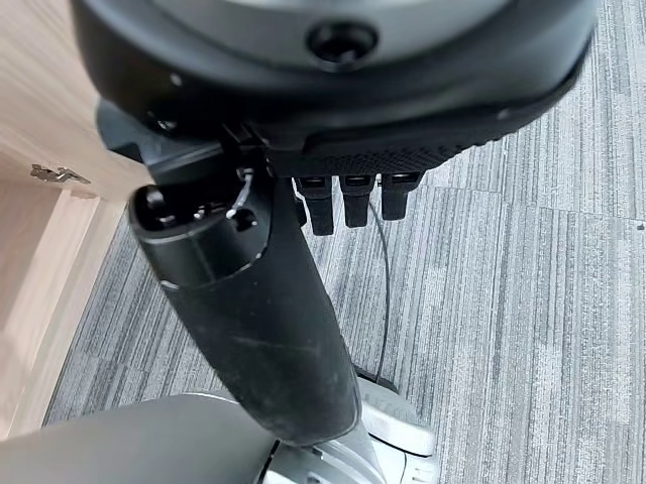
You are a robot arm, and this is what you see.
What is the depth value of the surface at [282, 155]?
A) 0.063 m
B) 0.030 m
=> A)
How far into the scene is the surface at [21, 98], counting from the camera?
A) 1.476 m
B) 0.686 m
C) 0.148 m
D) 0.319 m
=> D)
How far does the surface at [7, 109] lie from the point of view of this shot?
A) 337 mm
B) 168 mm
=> A)
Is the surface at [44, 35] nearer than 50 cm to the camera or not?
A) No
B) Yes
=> B)
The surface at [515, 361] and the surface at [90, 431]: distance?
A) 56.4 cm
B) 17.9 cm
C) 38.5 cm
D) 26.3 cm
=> A)
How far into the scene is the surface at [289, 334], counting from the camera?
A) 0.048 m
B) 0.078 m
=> B)
